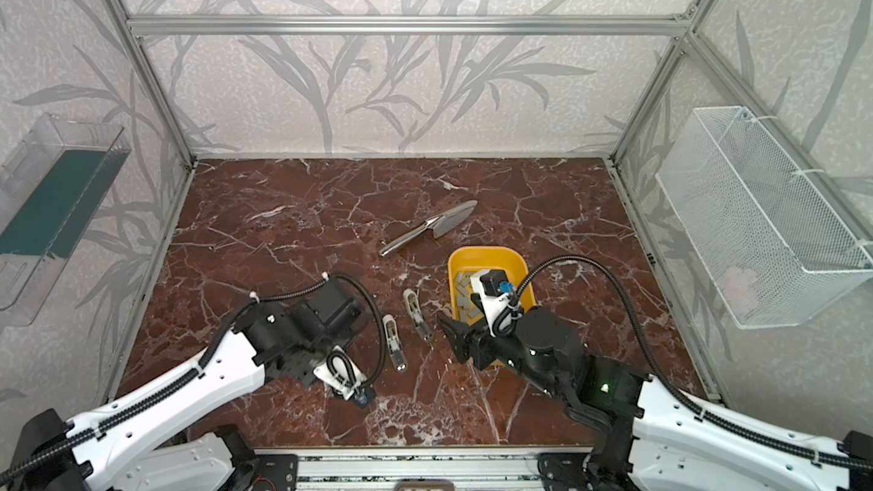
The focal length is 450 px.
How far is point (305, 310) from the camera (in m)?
0.595
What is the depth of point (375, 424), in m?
0.815
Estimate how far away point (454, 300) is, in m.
0.899
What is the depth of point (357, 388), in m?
0.643
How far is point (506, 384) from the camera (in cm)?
86.2
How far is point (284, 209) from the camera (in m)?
1.129
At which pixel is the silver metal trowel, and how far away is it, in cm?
(442, 223), 108.6 cm
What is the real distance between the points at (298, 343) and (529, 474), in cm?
52.4
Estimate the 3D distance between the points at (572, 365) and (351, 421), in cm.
43.7
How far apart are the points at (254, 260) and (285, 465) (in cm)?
43.3
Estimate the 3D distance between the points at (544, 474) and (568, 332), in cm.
36.5
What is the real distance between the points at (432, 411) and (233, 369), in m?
0.474
